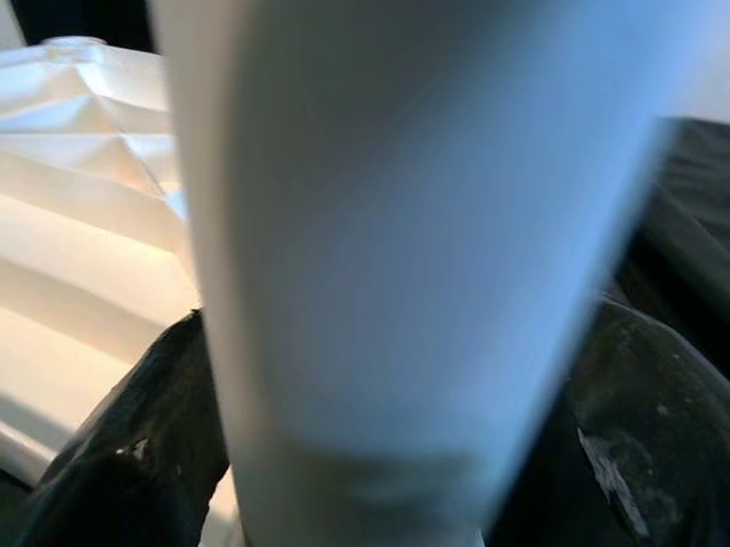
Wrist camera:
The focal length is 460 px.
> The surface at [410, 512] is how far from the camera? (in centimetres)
Around 6.2 centimetres.
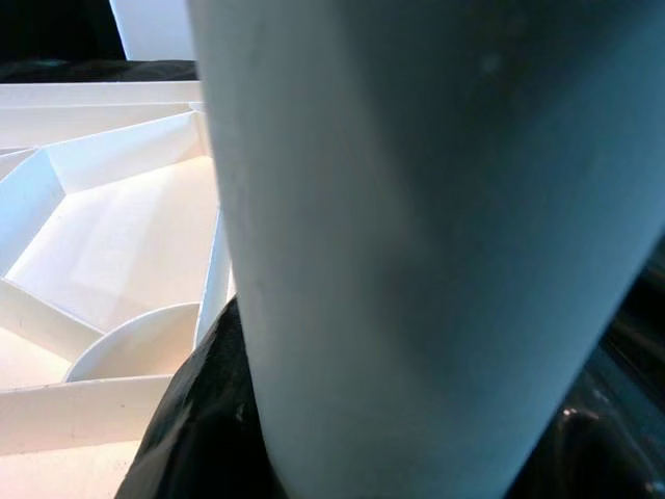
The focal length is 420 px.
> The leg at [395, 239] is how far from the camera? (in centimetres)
Around 4.9 centimetres.
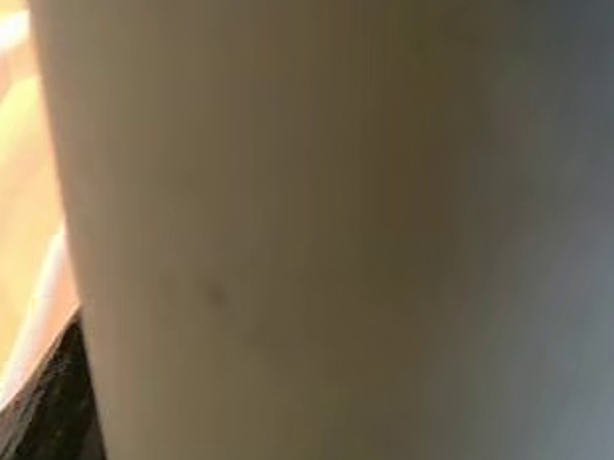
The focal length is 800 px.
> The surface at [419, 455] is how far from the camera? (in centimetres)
Around 5.4 centimetres.
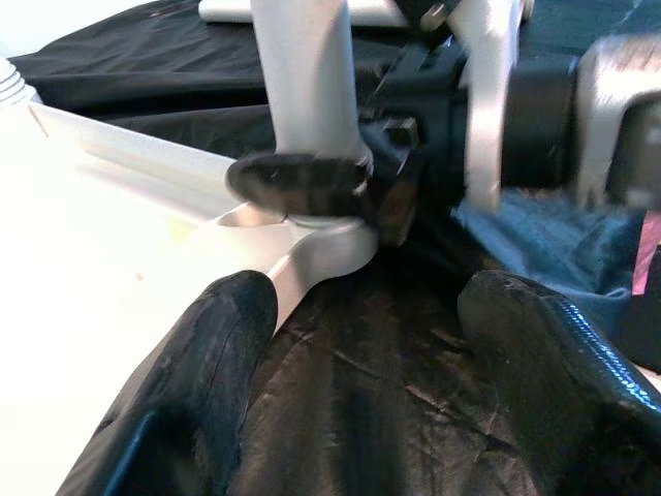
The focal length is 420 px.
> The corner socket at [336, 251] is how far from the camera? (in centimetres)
Around 18.2 centimetres.
